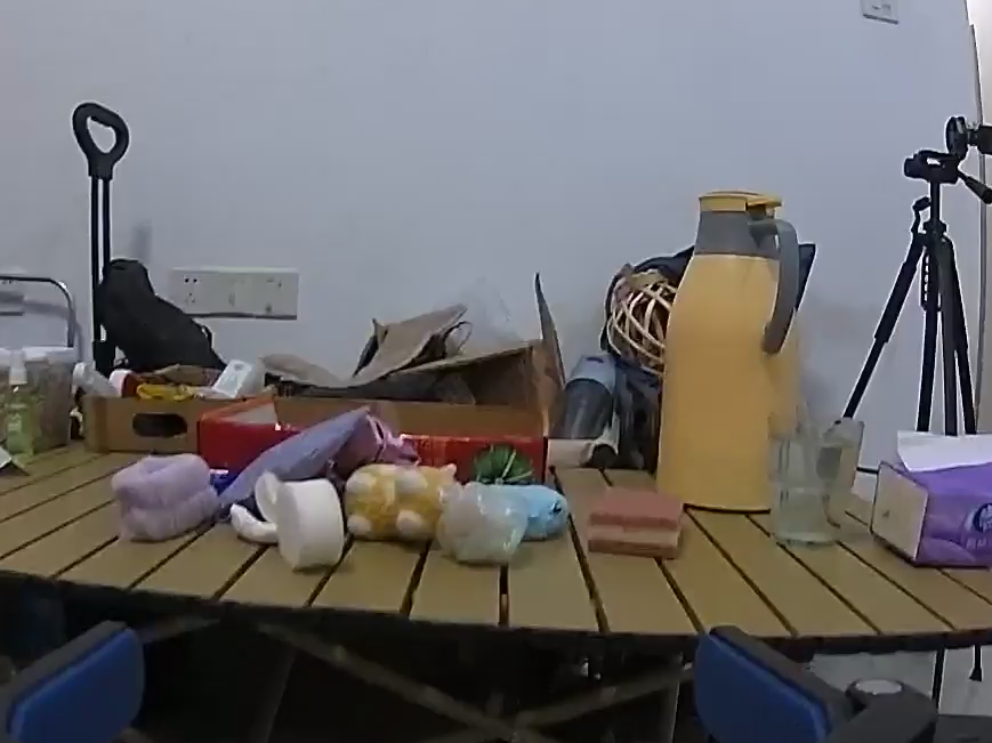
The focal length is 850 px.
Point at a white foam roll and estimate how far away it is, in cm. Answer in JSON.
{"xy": [308, 513], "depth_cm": 56.2}
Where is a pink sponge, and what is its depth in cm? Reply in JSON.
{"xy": [163, 497], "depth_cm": 62.3}
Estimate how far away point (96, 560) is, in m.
0.569
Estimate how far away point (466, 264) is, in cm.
155.1
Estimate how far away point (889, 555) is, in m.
0.626
